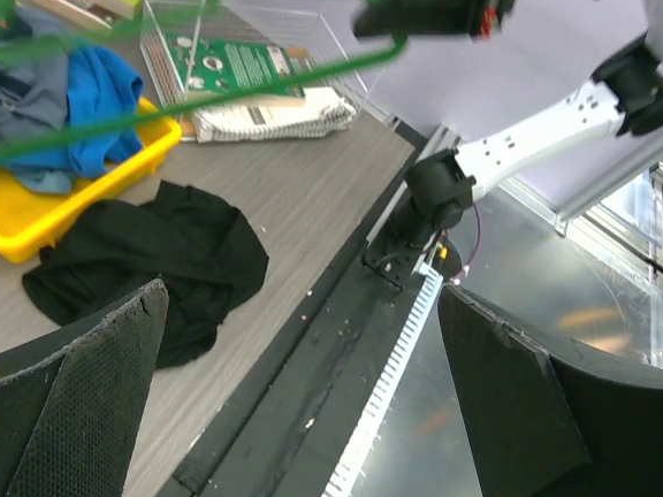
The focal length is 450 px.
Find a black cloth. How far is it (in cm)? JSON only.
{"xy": [187, 238], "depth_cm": 49.0}
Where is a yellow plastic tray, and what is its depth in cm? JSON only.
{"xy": [6, 206], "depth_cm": 48.5}
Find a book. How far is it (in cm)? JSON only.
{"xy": [228, 66], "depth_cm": 67.9}
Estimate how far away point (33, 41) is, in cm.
46.8
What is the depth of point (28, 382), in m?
0.074
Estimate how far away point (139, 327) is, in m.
0.122
